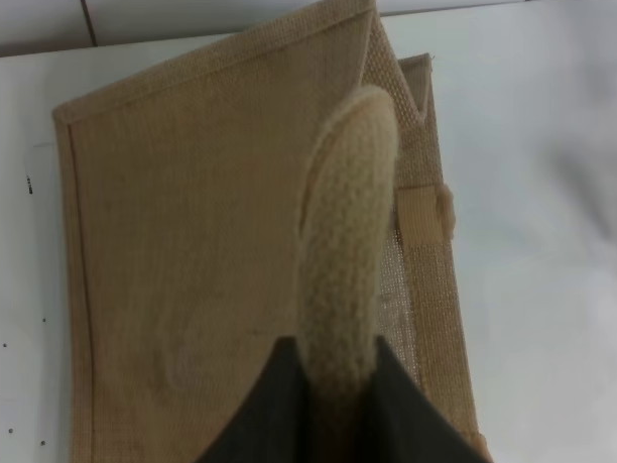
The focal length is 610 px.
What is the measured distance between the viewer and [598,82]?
532mm

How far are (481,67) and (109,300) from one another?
34.9 centimetres

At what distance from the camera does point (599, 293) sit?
19.42 inches

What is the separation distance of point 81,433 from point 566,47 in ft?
1.616

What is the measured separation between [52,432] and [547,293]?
0.384 metres

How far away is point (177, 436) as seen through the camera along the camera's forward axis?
1.289ft

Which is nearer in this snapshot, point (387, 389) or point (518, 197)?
point (387, 389)

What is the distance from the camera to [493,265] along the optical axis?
0.479 metres

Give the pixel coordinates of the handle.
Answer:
[346,248]

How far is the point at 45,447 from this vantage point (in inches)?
17.13

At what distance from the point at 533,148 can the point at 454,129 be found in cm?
7.1

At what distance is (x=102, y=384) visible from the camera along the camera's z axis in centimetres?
42.3

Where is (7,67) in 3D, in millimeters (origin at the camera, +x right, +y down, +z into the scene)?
(-231, -126, 477)

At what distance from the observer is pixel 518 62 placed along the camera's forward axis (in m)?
0.523

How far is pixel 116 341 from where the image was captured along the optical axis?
1.385 feet

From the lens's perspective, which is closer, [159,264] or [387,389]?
[387,389]

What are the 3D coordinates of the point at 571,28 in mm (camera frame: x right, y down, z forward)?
(229, -177, 538)
